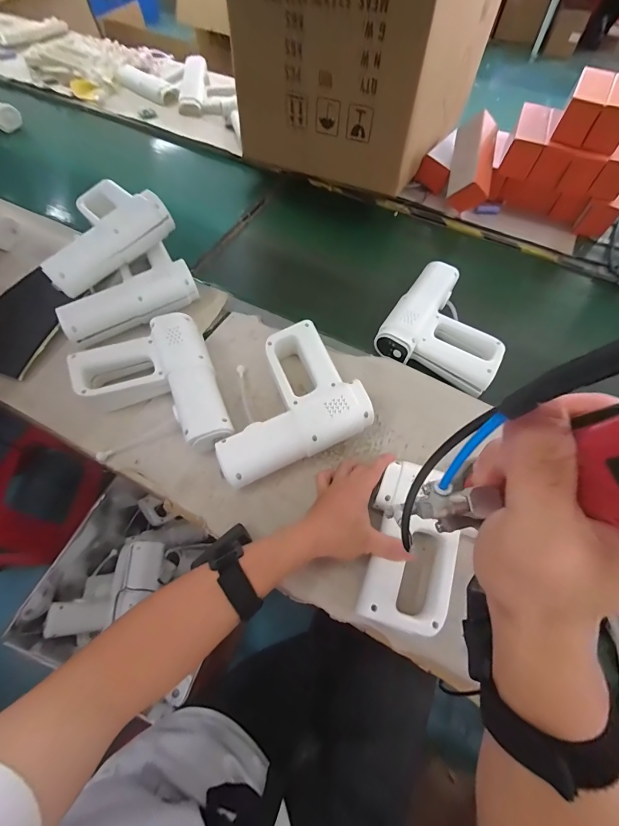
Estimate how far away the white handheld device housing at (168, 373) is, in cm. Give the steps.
Edges: (150, 321), (207, 450)
Physical size: about 19.8 cm
Apparent size = sqrt((207 - 150)^2 + (450 - 321)^2) = 141 px
Focal length: about 350 px
Depth = focal length * physical size / apparent size = 350 * 19.8 / 141 = 49.1 cm
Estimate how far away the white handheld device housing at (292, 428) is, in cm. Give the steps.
Edges: (217, 459), (364, 388)
Physical size: about 23.1 cm
Apparent size = sqrt((364 - 217)^2 + (459 - 388)^2) = 163 px
Depth = focal length * physical size / apparent size = 350 * 23.1 / 163 = 49.6 cm
